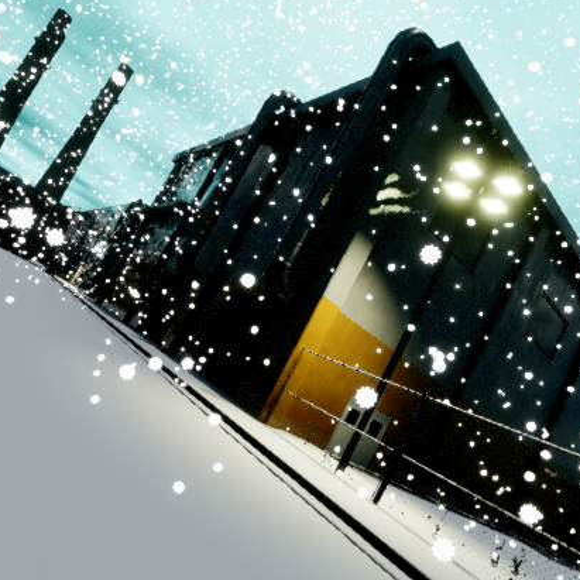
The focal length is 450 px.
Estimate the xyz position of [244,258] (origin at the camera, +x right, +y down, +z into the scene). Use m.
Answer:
(-2.31, -1.52, 23.66)

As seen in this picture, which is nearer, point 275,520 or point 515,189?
point 275,520

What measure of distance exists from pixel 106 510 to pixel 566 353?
1180 inches

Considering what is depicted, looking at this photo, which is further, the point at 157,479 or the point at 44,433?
the point at 157,479

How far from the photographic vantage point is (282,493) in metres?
8.24

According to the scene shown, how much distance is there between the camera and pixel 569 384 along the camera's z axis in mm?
27471

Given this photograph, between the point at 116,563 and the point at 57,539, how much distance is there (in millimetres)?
476

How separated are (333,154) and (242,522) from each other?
48.4 feet

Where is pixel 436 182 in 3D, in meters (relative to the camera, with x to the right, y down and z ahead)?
(6.16, -4.41, 19.29)

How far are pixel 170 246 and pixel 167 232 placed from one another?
3728 millimetres

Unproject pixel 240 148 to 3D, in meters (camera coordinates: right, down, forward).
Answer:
(-2.76, -7.87, 26.49)

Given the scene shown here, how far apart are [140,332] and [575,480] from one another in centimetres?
3216

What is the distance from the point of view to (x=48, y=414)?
5968 mm

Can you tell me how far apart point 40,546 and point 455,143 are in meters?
20.3

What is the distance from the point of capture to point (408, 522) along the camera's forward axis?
414 inches

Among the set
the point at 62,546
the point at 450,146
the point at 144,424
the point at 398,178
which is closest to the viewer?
the point at 62,546

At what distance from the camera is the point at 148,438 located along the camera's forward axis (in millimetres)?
7308

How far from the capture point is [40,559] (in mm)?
2943

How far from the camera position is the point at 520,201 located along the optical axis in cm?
2264

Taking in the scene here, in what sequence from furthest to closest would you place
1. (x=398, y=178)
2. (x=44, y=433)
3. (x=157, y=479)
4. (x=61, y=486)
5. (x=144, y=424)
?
(x=398, y=178) → (x=144, y=424) → (x=157, y=479) → (x=44, y=433) → (x=61, y=486)

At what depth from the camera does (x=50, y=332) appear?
12.9 metres

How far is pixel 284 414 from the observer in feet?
51.9

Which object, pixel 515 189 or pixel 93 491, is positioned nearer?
pixel 93 491
